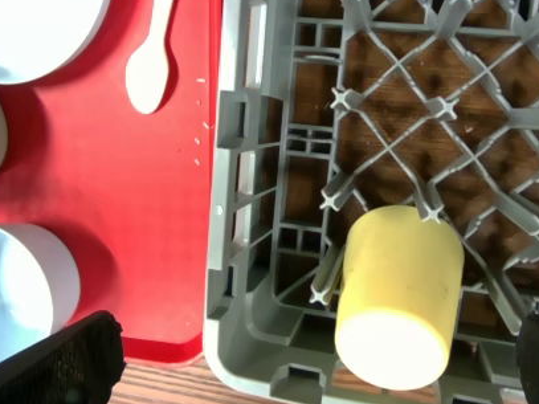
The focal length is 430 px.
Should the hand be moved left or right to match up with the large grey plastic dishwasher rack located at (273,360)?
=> Going by the photo, left.
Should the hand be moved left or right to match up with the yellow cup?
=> Right, as far as I can tell.
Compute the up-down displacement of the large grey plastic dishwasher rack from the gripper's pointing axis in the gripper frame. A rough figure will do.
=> You need 14 cm down.
